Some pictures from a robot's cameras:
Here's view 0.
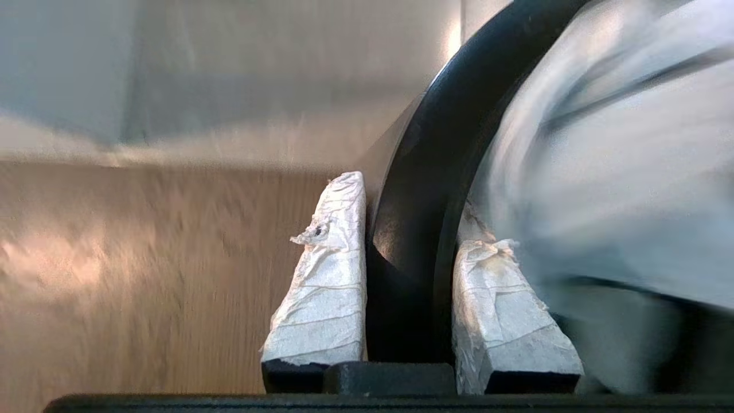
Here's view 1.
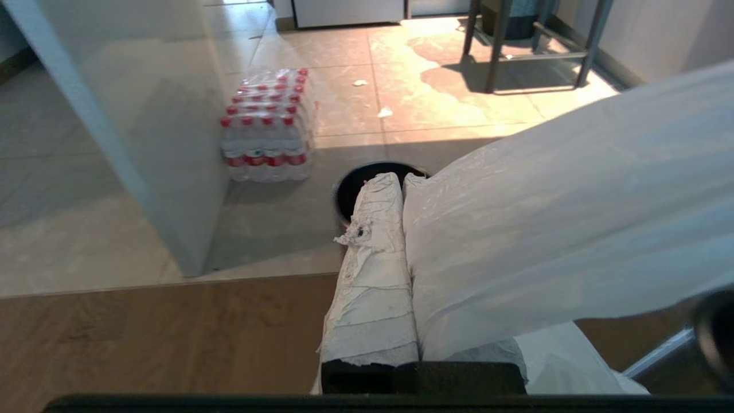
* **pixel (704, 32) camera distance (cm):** 119.4
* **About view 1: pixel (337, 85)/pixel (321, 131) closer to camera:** pixel (321, 131)
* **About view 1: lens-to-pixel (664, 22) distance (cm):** 132.6
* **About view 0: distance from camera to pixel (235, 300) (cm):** 53.9
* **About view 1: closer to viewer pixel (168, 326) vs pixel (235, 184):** pixel (168, 326)
